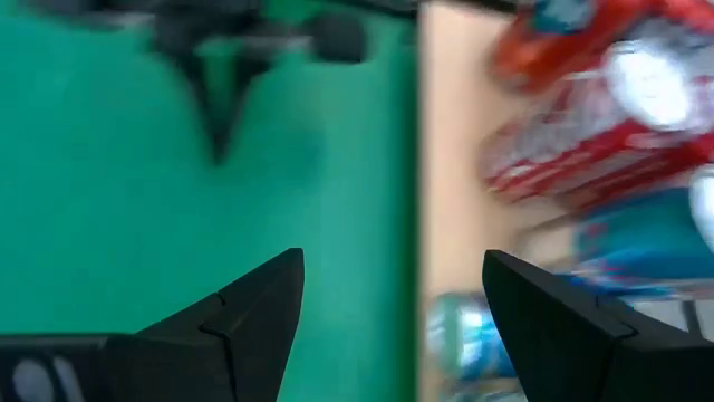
forward distance from the fingertips along the gripper's axis to the red Coca-Cola can at (x=614, y=132) ... 0.10 m
the red Coca-Cola can at (x=614, y=132) above/below tool axis (wrist cam) ... 0.02 m up
the red Coca-Cola can at (x=614, y=132) horizontal side vs hand ... Right
